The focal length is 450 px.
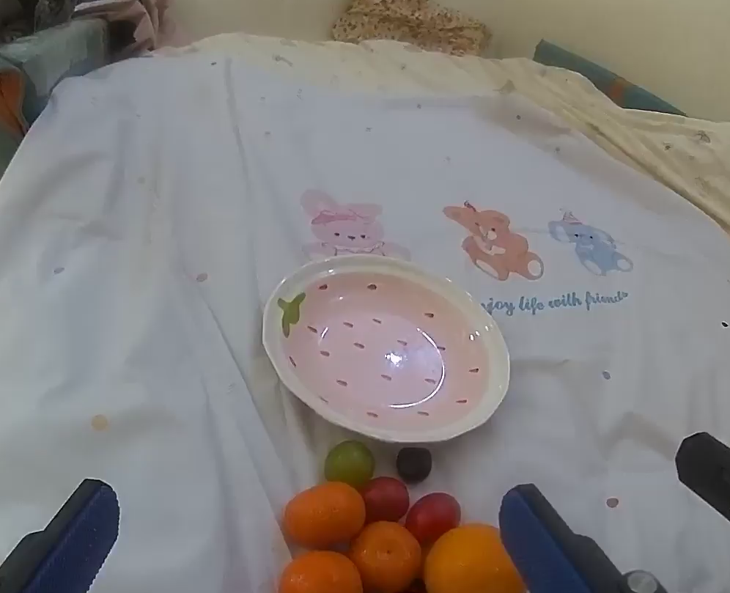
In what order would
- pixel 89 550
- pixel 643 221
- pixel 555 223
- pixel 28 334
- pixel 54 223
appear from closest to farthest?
pixel 89 550 → pixel 28 334 → pixel 54 223 → pixel 555 223 → pixel 643 221

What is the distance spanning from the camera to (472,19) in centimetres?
157.2

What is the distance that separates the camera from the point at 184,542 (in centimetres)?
19.8

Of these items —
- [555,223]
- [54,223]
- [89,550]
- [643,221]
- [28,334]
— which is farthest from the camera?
[643,221]

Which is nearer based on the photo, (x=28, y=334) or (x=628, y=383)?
(x=28, y=334)

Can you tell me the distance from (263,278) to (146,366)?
14.2cm

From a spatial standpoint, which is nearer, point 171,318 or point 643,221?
point 171,318

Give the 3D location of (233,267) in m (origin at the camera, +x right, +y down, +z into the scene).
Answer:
(-0.117, -0.028, 0.392)

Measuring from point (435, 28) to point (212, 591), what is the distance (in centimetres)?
182.8

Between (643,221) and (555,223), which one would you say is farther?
(643,221)

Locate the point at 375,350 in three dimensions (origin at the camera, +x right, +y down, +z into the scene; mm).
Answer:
(9, 44, 369)

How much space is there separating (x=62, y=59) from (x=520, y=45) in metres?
1.708

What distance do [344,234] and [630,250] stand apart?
0.423m

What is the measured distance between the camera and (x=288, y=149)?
0.571 metres

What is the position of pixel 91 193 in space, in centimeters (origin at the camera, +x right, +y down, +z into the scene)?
(-27.6, -11.6, 39.7)

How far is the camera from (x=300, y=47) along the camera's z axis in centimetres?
99.3

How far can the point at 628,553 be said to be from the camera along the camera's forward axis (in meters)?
0.244

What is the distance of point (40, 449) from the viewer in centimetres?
20.7

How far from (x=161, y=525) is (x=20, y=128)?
438 mm

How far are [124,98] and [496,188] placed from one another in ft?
1.792

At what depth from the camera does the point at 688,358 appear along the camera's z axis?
1.365 feet

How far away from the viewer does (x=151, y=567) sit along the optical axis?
0.590ft

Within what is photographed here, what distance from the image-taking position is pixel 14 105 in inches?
13.37
